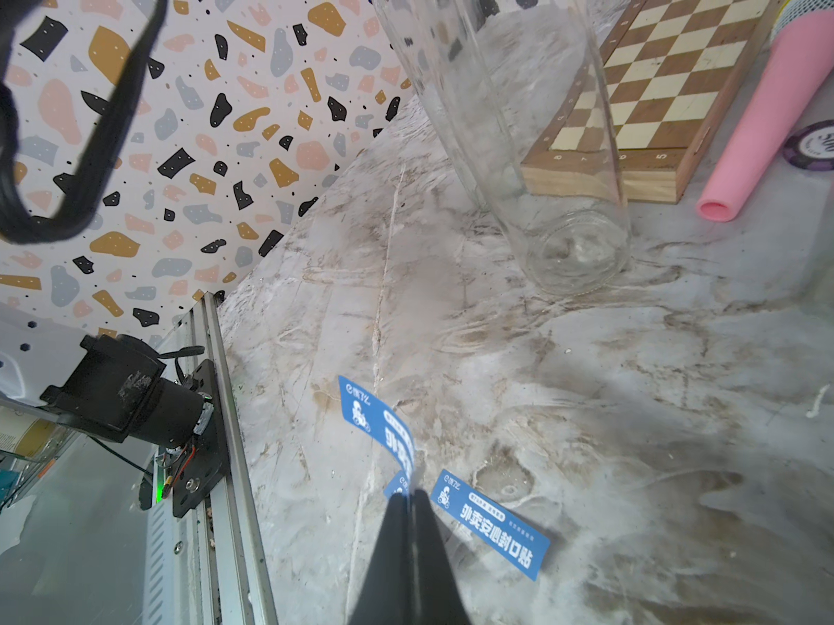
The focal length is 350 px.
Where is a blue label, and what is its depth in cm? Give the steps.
Location: (492, 533)
Edge pixels: (437, 481), (543, 561)
Size in the image = √((543 − 437)² + (561 − 481)²) = 133 px
True size ≈ 7.5 cm
Depth = focal length × true size ÷ size in the image = 350 × 7.5 ÷ 133 = 19.7 cm
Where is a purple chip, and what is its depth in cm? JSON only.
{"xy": [817, 144], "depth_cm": 21.5}
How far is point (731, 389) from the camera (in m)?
0.18
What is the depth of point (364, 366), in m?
0.33
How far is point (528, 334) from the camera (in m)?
0.26
